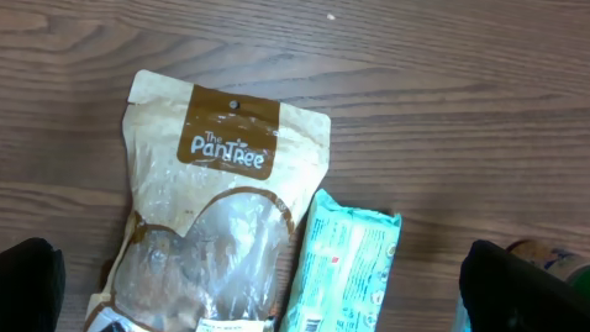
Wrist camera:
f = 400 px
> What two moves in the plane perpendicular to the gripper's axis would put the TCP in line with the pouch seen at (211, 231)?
left: 26 mm, then down: 120 mm
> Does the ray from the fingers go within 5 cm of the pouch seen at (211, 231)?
no
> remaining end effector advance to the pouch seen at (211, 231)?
147 mm
